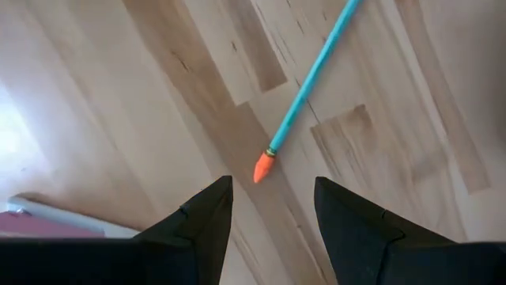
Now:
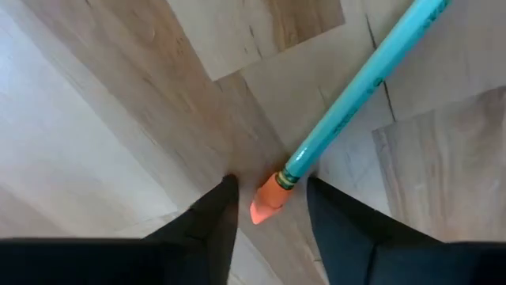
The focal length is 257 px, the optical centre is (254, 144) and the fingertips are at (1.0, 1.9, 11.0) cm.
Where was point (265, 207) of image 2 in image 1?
[262, 170]
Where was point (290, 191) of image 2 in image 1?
[272, 159]
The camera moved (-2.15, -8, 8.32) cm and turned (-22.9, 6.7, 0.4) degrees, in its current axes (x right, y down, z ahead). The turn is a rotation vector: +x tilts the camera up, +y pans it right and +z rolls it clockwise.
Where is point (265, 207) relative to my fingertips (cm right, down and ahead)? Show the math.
In image 1: (262, 170)
Lens distortion: small
With the camera's turn undone = (262, 170) rotated by (22.9, -6.7, -0.4) degrees = (231, 65)
Parallax in y = 65 − 207 = -142 px
Pixels from centre = 65 − 144 = -79 px
Depth = (focal length × move down − pixels from centre × move ahead) ÷ parallax = (257 × (-8) − (-79) × 8.32) ÷ (-142) = (-2056 − (-657.28)) ÷ (-142) = -1398.72 ÷ (-142) = 9.9 cm
Right of the camera = (x − centre x) × depth ÷ focal length = (265 − 254) × 9.9 ÷ 257 = 0.4 cm
Down from the camera = (y − centre y) × depth ÷ focal length = (207 − 144) × 9.9 ÷ 257 = 2.4 cm
From the fingertips = (right, down, depth) − fingertips = (0.4, 2.4, 9.9) − (1.0, 1.9, 11.0) = (-0.6, 0.5, -1.1) cm
Would the fingertips close on that exact spot? yes
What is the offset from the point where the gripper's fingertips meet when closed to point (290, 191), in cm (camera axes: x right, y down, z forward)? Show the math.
In image 1: (272, 159)
Lens distortion: small
With the camera's turn undone = (272, 159) rotated by (22.9, -6.7, -0.4) degrees = (241, 53)
Parallax in y = 53 − 191 = -138 px
Pixels from centre = 53 − 144 = -91 px
Depth = (focal length × move down − pixels from centre × move ahead) ÷ parallax = (257 × (-8) − (-91) × 8.32) ÷ (-138) = (-2056 − (-757.12)) ÷ (-138) = -1298.88 ÷ (-138) = 9.4 cm
Right of the camera = (x − centre x) × depth ÷ focal length = (290 − 254) × 9.4 ÷ 257 = 1.3 cm
Down from the camera = (y − centre y) × depth ÷ focal length = (191 − 144) × 9.4 ÷ 257 = 1.7 cm
From the fingertips = (right, down, depth) − fingertips = (1.3, 1.7, 9.4) − (1.0, 1.9, 11.0) = (0.3, -0.2, -1.6) cm
Would the fingertips close on that exact spot? yes
